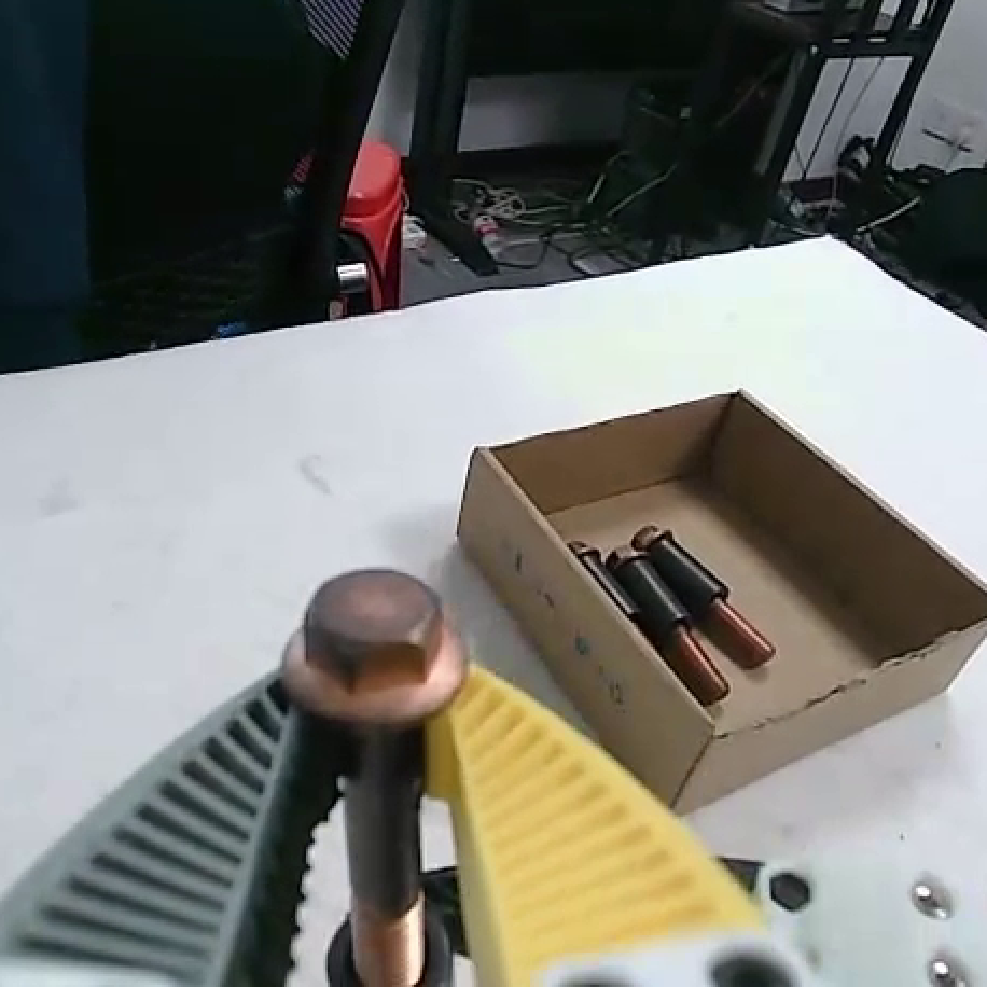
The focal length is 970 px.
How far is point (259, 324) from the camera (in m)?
0.879
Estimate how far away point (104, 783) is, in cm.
32.1
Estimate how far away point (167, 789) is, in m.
0.096
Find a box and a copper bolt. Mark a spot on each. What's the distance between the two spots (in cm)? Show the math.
Box: pixel (578, 602), depth ≈ 35.0 cm
Copper bolt: pixel (378, 772), depth ≈ 11.7 cm
Difference across the image ≈ 6.1 cm
Depth difference = 35.0 - 11.7 = 23.3 cm
Total distance = sqrt(difference across the image^2 + depth difference^2) = sqrt(6.1^2 + 23.3^2) = 24.1 cm
